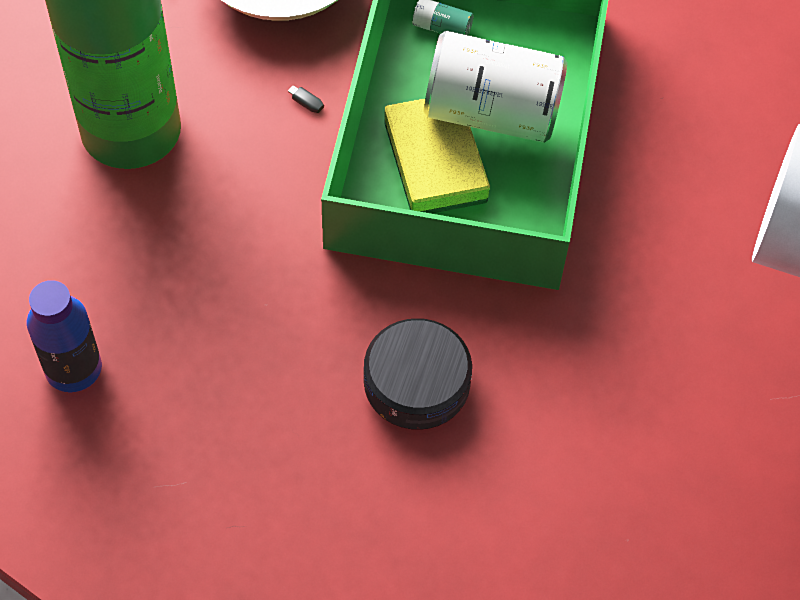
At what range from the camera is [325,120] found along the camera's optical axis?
137.4 centimetres

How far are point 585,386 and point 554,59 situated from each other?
0.275 metres

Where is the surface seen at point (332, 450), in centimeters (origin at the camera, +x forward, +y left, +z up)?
(121.5, 5.3, -11.7)

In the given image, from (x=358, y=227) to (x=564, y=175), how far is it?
19.9 centimetres

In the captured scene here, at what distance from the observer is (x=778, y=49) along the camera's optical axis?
1.426 meters

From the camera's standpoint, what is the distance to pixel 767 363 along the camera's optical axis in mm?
1262

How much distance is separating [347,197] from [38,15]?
348mm

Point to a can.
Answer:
(495, 86)

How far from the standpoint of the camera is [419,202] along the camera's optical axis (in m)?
1.303

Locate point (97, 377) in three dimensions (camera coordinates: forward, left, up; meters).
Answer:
(1.241, 0.241, -0.062)

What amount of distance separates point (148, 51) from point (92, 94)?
6.3cm

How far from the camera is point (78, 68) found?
123.3cm

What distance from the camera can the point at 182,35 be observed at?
1.418 meters

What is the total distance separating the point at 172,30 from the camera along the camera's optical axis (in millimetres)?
1421

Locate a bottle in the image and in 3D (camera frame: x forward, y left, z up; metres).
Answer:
(63,337), at (1.166, 0.252, -0.028)

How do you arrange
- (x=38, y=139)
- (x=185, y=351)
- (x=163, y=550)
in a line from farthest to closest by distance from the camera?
(x=38, y=139), (x=185, y=351), (x=163, y=550)

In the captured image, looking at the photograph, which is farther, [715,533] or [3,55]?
[3,55]

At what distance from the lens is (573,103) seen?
1386 mm

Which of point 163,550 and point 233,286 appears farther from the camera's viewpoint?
point 233,286
